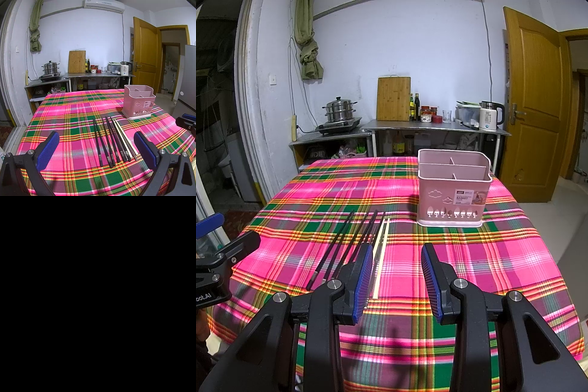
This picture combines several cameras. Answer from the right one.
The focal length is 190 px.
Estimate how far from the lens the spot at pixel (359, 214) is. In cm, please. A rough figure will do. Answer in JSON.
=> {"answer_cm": 44}
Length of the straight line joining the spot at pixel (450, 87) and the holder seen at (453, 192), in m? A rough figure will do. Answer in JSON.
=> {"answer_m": 1.61}
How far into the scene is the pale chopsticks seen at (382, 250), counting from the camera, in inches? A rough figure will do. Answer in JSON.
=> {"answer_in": 13}
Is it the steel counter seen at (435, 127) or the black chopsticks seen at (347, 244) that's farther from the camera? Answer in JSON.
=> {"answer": "steel counter"}
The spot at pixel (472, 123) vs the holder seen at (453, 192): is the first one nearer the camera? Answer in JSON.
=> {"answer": false}
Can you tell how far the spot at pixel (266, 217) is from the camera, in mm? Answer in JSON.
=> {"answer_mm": 437}
